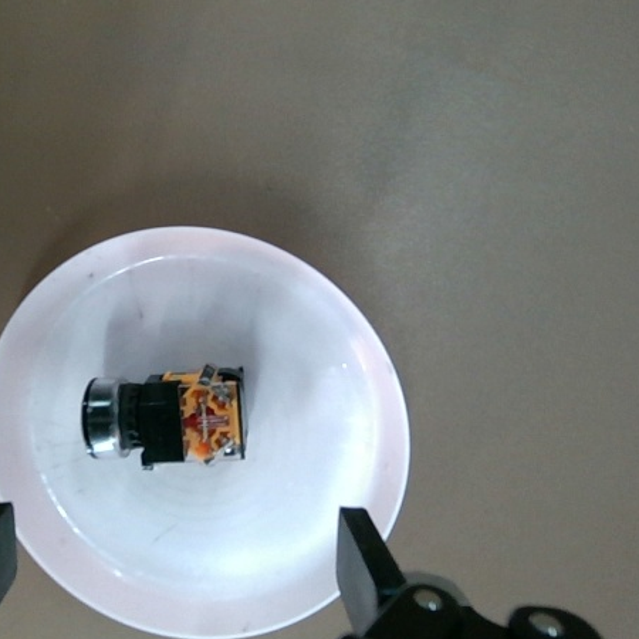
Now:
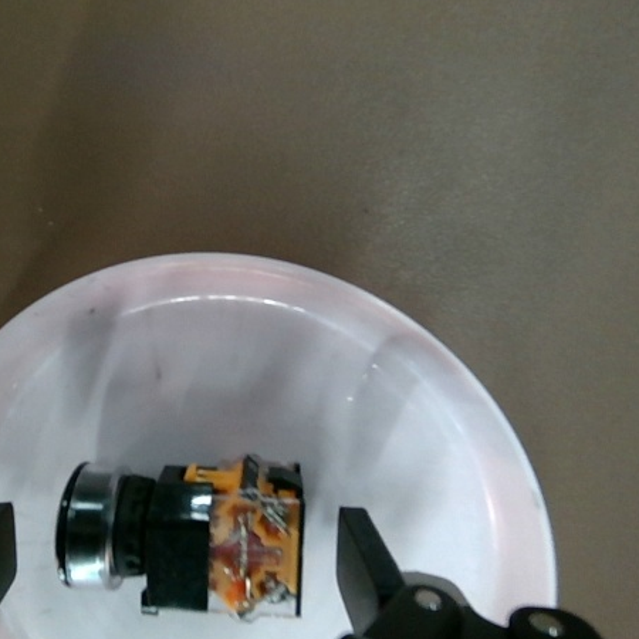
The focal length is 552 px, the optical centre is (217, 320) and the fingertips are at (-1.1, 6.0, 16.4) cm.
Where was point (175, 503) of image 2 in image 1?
[157, 395]
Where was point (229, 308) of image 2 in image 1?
[184, 264]
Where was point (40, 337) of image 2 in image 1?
[57, 296]
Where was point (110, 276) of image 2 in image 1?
[100, 249]
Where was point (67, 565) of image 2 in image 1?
[91, 442]
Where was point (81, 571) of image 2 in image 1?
[101, 445]
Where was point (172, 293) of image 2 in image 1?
[144, 257]
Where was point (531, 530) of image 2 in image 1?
[389, 390]
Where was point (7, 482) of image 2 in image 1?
[44, 399]
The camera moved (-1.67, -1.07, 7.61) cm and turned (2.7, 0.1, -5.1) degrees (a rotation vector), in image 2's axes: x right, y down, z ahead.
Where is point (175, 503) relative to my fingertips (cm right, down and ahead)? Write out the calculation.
Same point in image 1: (157, 395)
Lens distortion: small
Corrected for the turn = (157, 395) rotated by (-2.7, -0.1, 5.1) degrees = (148, 416)
Disparity in y = 416 - 503 = -87 px
Pixels from centre = 416 - 320 = 96 px
Depth = (focal length · move down - pixels from centre · move ahead) / disparity = (552 · (-1.07) - 96 · 7.61) / (-87) = (-590.64 - 730.56) / (-87) = -1321.2 / (-87) = 15.2 cm
Right of the camera = (x - centre x) · depth / focal length = (175 - 217) · 15.2 / 552 = -1.2 cm
Down from the camera = (y - centre y) · depth / focal length = (503 - 320) · 15.2 / 552 = 5.0 cm
Offset = (right, down, depth) - fingertips = (-1.2, 5.0, 15.2) - (-1.1, 6.0, 16.4) = (-0.1, -1.0, -1.2) cm
Is that point where the fingertips would close? maybe
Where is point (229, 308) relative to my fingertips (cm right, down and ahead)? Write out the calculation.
Same point in image 1: (184, 264)
Lens distortion: small
Corrected for the turn = (184, 264) rotated by (-2.7, -0.1, 5.1) degrees = (187, 287)
Disparity in x = 187 - 229 = -42 px
Pixels from centre = 187 - 217 = -30 px
Depth = (focal length · move right - pixels from centre · move ahead) / disparity = (552 · (-1.67) - (-30) · 7.61) / (-42) = (-921.84 - (-228.3)) / (-42) = -693.54 / (-42) = 16.5 cm
Right of the camera = (x - centre x) · depth / focal length = (229 - 217) · 16.5 / 552 = 0.4 cm
Down from the camera = (y - centre y) · depth / focal length = (308 - 320) · 16.5 / 552 = -0.4 cm
Offset = (right, down, depth) - fingertips = (0.4, -0.4, 16.5) - (-1.1, 6.0, 16.4) = (1.5, -6.4, 0.1) cm
Is that point where the fingertips would close? no
